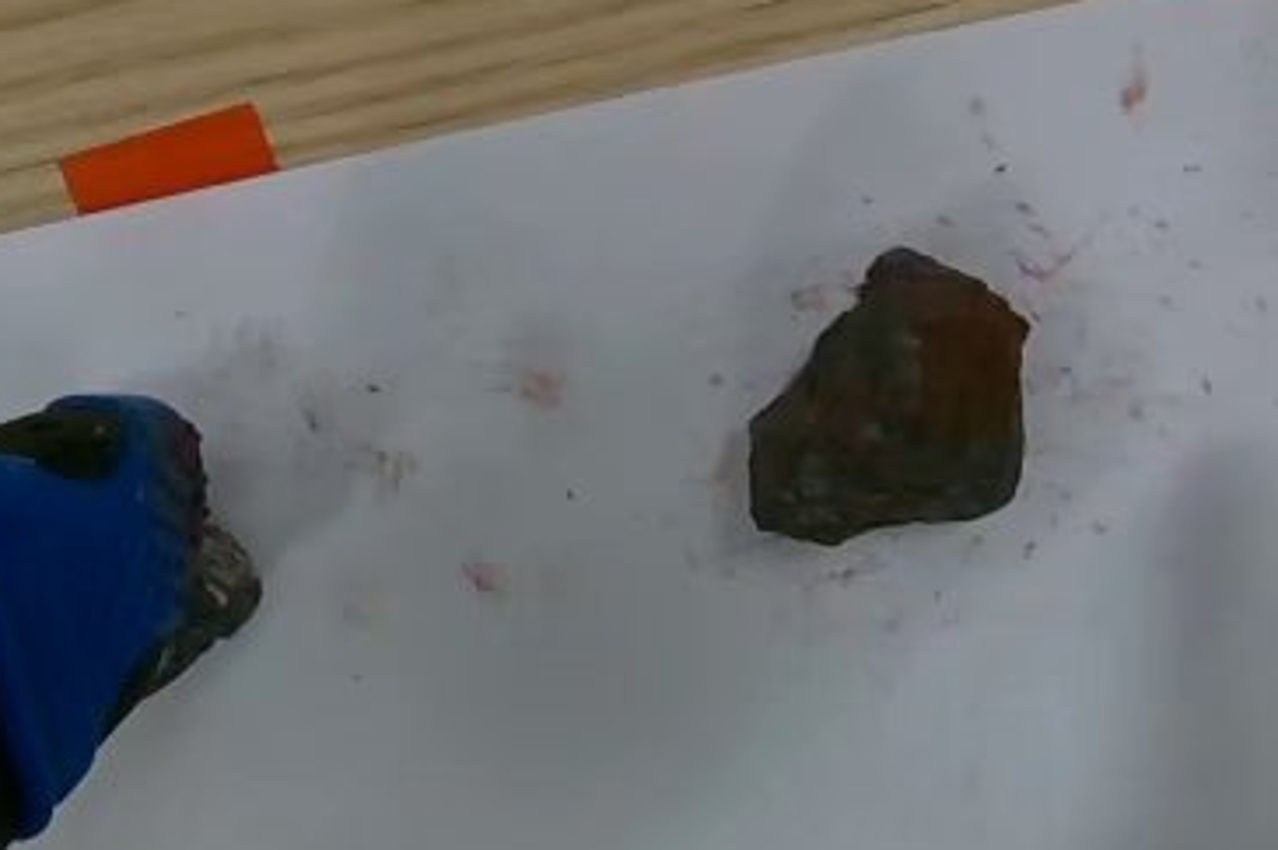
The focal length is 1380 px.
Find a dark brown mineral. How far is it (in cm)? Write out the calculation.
Location: (891, 431)
Opposite edges: (882, 525), (895, 249)
Span in the image = √((895 − 882)² + (525 − 249)²) = 276 px
True span ≈ 2.6 cm
Distance = focal length × true span / span in the image = 1380 × 2.6 / 276 = 13.0 cm
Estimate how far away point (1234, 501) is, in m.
0.138
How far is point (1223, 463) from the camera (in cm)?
13.7
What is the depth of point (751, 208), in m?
0.130
